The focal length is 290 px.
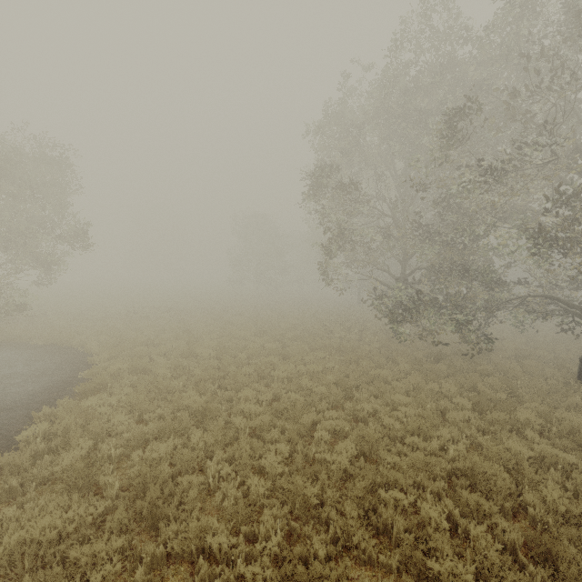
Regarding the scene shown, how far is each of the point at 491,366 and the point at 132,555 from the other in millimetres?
14262

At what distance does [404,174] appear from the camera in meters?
17.2

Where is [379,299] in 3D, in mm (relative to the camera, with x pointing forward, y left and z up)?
(16016, -4880, -475)

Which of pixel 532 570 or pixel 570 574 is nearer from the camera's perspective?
pixel 570 574

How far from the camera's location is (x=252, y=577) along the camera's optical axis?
4.00 metres

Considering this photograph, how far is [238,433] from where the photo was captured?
26.1 ft

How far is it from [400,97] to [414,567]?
18.0 meters

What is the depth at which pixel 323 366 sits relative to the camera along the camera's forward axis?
40.7ft

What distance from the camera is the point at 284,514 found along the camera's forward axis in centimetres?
509

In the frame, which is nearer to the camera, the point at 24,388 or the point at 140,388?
the point at 140,388

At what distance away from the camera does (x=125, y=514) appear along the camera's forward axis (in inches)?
186

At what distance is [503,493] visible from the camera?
18.4 ft

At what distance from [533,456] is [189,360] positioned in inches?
476

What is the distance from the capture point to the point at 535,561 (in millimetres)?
4648

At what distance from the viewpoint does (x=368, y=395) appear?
32.5 feet

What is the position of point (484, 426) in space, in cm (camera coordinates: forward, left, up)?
(829, -550, -385)

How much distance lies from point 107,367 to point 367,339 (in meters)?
13.3

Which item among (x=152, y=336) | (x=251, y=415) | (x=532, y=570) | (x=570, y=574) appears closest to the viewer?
(x=570, y=574)

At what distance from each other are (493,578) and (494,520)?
137cm

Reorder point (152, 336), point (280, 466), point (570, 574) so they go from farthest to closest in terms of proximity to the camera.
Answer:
point (152, 336)
point (280, 466)
point (570, 574)

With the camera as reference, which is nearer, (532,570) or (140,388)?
(532,570)
